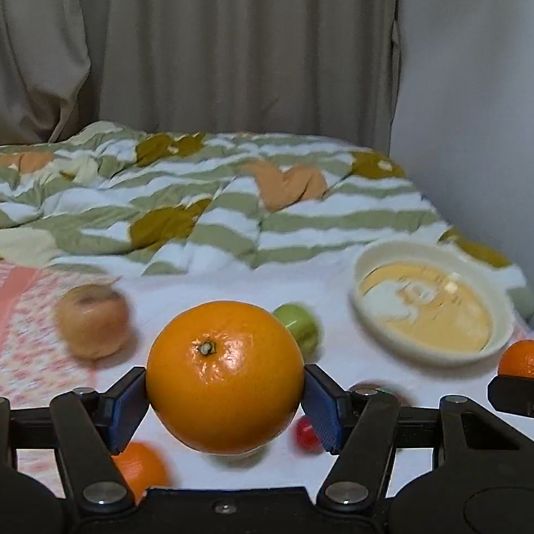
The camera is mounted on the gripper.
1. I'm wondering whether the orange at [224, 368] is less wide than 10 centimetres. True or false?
True
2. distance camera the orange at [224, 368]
0.126 metres
